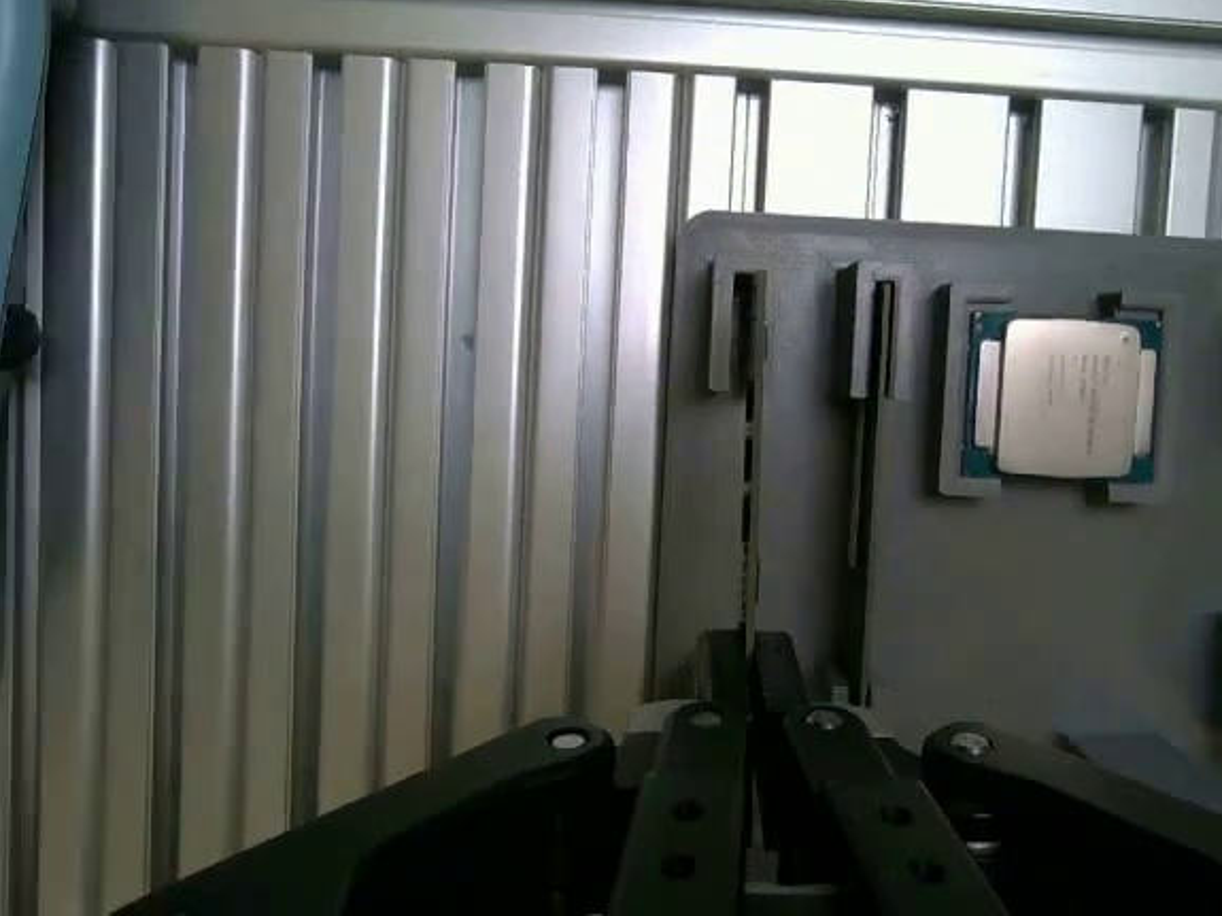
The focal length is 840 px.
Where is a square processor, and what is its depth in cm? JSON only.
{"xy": [1063, 385], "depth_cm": 22.2}
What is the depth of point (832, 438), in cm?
23.5
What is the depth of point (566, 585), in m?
0.243
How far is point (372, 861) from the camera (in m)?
0.079
